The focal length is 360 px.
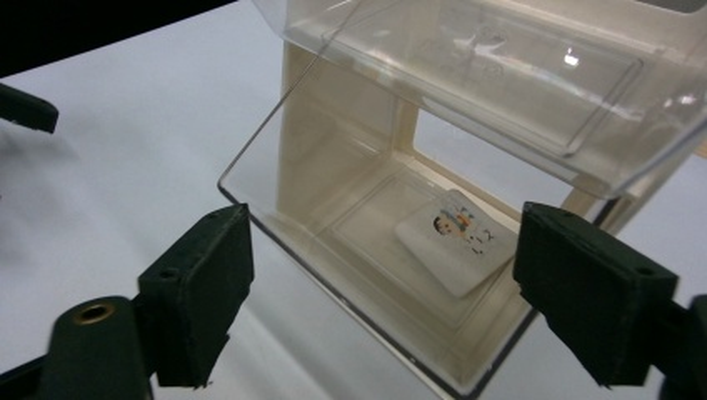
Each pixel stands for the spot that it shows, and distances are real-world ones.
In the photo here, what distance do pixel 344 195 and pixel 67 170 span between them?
21.0cm

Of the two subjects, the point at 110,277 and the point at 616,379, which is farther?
the point at 110,277

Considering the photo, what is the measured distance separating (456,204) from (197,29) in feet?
1.210

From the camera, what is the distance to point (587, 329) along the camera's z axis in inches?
2.89

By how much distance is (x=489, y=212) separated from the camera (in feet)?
0.817

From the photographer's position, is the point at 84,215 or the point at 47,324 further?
the point at 84,215

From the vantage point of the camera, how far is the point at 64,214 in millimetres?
244

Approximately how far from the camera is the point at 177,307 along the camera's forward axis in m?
0.064

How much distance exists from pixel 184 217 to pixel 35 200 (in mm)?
109

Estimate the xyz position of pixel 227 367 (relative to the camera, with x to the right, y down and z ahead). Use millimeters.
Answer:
(-64, 85, 183)

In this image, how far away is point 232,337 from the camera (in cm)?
19.3

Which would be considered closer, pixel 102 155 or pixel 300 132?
pixel 300 132

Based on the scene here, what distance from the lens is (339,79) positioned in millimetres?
194

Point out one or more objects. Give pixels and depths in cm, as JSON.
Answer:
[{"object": "small white card", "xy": [454, 242], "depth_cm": 23.2}]

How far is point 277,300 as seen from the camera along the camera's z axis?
0.207m

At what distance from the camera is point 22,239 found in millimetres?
230

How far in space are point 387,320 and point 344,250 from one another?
5.1 centimetres

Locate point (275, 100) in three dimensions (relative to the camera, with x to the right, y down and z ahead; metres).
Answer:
(-0.071, -0.091, 0.335)
